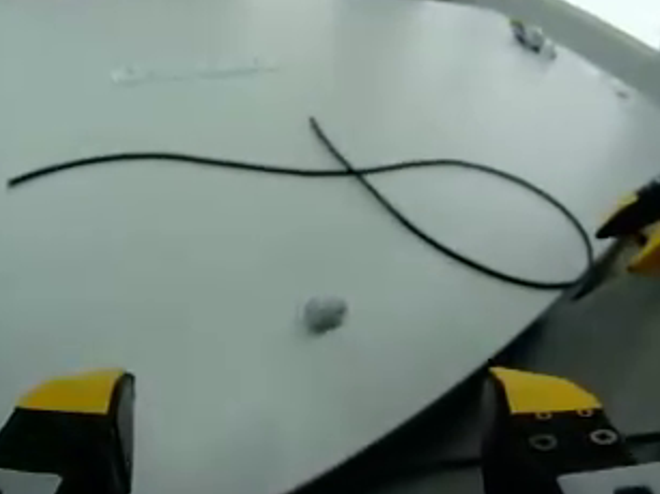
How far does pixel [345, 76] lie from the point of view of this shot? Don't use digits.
Seventy-eight centimetres.
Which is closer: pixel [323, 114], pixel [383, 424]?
Pixel [383, 424].
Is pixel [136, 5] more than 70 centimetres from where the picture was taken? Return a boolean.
True
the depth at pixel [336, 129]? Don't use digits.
Sixty-two centimetres.
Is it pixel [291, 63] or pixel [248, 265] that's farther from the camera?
Pixel [291, 63].
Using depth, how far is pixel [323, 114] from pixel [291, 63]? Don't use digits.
Nineteen centimetres.
